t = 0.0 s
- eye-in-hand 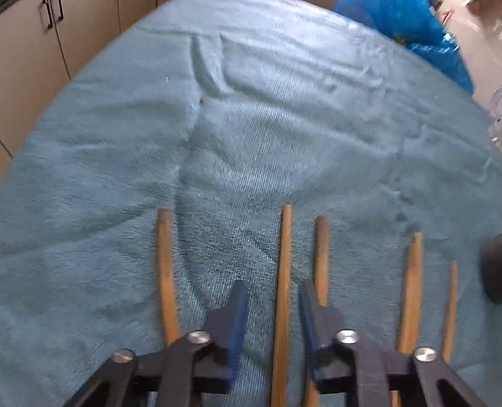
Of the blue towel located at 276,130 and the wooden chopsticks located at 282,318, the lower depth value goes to the wooden chopsticks.
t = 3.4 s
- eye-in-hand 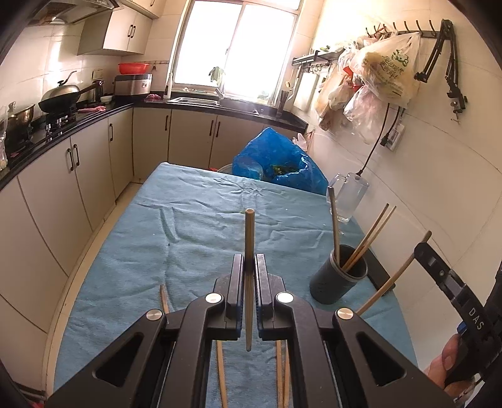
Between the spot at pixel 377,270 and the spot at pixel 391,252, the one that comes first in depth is the spot at pixel 377,270.
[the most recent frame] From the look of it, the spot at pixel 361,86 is 62 centimeters from the camera.
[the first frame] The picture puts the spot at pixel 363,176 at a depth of 18 centimeters.
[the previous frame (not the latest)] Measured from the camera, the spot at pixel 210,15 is 26 centimeters away.
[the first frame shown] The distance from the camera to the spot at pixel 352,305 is 14 centimeters.
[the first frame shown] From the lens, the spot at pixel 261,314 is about 13 centimeters away.
